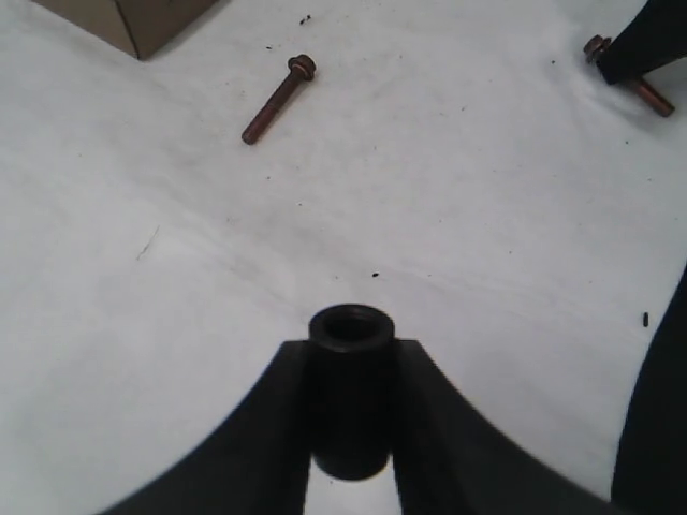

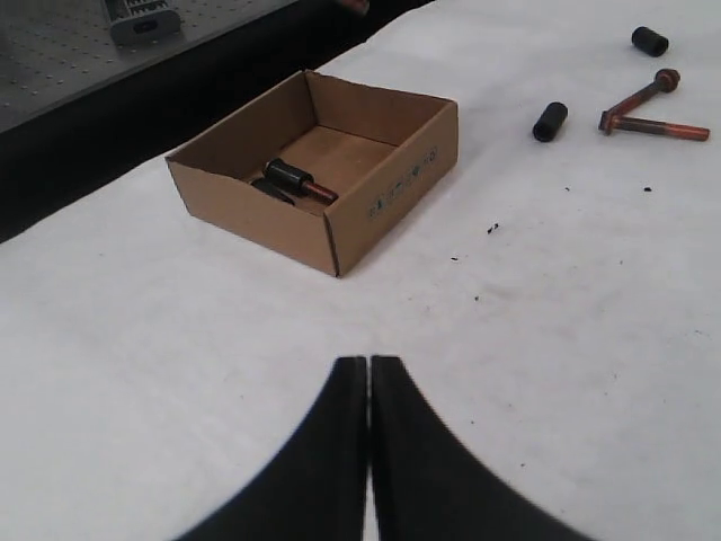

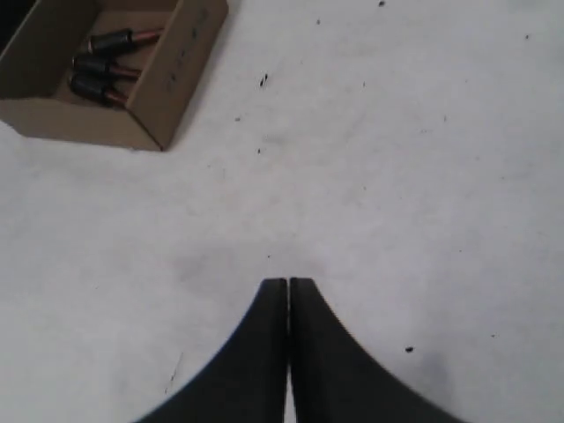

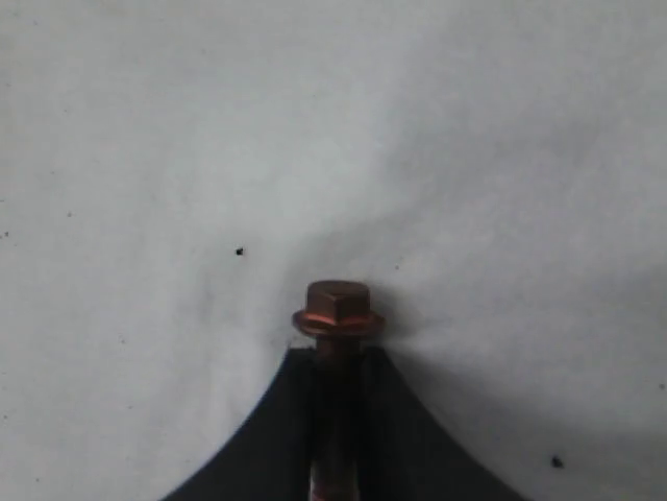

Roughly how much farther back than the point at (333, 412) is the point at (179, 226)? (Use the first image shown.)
8.4 inches
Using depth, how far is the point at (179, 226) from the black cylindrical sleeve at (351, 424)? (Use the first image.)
9.4 inches
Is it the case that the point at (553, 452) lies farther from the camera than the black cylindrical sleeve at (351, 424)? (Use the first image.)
Yes
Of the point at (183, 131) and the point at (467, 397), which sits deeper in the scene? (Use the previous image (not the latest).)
The point at (183, 131)
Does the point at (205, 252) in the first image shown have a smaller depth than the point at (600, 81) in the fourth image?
No
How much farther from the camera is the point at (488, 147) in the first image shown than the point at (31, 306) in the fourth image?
8.4 inches
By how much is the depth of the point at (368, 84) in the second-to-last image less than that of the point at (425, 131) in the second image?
2.6 inches
